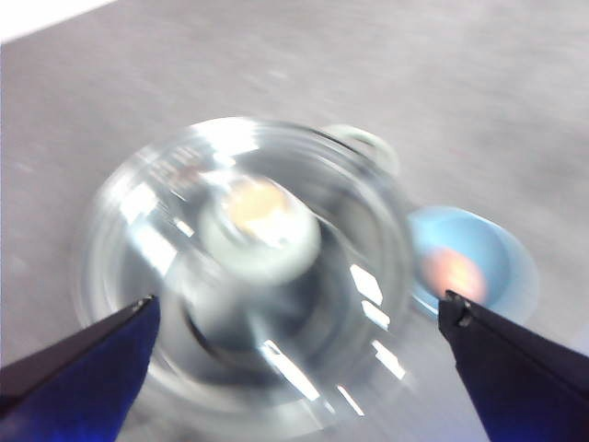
Which way should I push the brown egg near (446, 269) to get it closer to the lid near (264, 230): right or left, from the camera's view?
Left.
Which side edge of the image does the lid manage to be nearer to than the brown egg near (446, 269), right or left?
Left.
Does the lid fall short of being as far from the camera as the brown egg near (446, 269)?
Yes.
